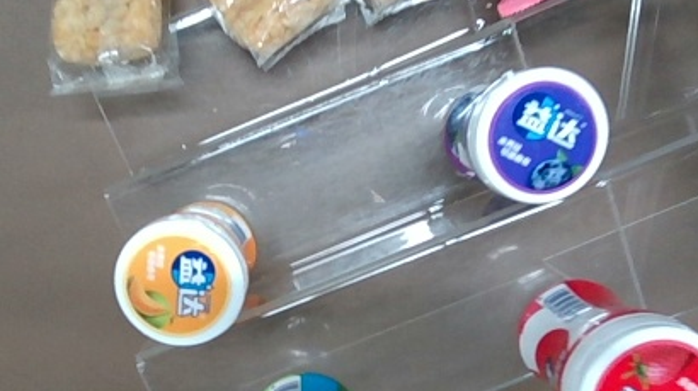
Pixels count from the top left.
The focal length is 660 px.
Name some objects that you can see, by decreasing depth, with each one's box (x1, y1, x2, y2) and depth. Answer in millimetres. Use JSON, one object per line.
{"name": "white plastic object", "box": [114, 201, 257, 347], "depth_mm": 273}
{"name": "white plastic object", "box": [453, 66, 609, 204], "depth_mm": 263}

